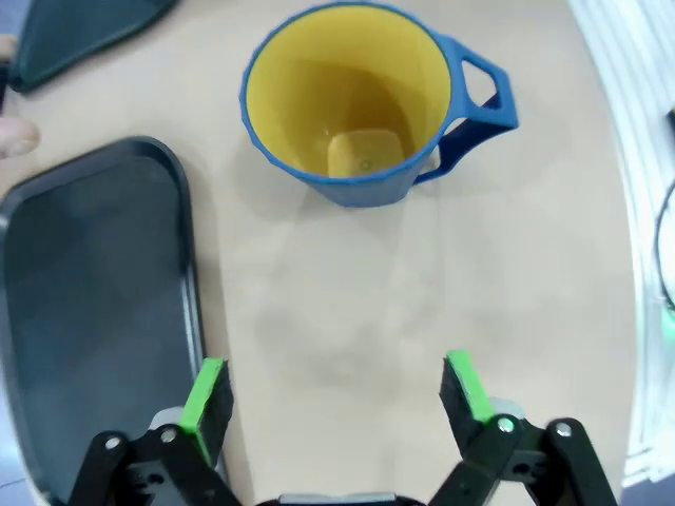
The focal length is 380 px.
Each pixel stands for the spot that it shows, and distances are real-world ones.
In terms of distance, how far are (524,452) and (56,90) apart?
45.6cm

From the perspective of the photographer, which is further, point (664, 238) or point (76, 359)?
point (664, 238)

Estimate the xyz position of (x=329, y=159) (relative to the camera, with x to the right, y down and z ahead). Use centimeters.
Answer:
(-0.4, -6.4, 23.9)

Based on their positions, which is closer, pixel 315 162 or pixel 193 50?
pixel 315 162

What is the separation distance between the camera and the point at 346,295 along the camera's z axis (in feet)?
0.775

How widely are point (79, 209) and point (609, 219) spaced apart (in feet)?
1.331

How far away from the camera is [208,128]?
0.840ft

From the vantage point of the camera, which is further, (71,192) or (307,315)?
(71,192)

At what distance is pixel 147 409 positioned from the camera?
25.1 centimetres

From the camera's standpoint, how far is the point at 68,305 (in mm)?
267

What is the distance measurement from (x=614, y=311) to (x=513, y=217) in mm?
99

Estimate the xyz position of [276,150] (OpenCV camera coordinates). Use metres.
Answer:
(-0.022, -0.041, 0.139)

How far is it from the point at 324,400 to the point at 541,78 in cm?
26.8

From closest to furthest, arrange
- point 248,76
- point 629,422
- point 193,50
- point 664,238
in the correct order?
point 248,76 → point 629,422 → point 193,50 → point 664,238

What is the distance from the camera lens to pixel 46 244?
0.275 meters

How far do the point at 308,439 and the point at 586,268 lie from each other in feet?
0.711

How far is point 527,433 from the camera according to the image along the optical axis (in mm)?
90

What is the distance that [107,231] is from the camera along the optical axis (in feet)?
0.862

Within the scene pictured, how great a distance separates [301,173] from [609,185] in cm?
22.1

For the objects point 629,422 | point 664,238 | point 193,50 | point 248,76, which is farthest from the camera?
point 664,238

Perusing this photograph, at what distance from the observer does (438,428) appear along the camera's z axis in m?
0.223

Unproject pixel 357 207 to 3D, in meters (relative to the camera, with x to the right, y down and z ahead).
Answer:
(0.013, -0.032, 0.234)

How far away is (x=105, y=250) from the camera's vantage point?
0.262 meters
